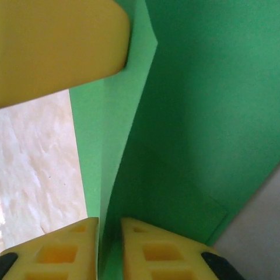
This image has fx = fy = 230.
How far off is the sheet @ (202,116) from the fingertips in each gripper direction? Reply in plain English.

The fingertips need to go 2.8 cm right, 4.9 cm up and 0.2 cm back.

